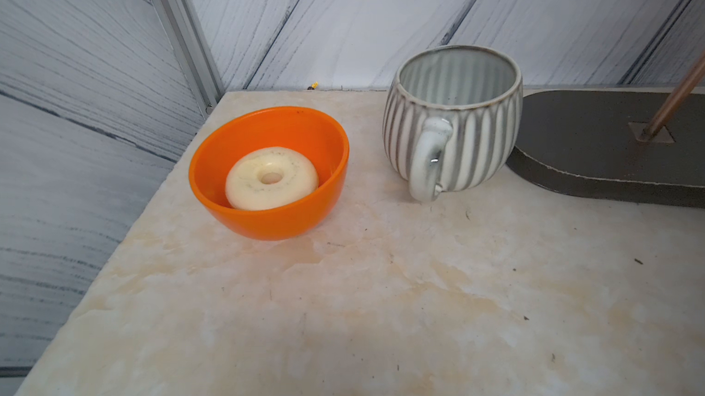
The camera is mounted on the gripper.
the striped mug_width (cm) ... 9.1
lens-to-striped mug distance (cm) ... 19.2
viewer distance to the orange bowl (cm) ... 19.8
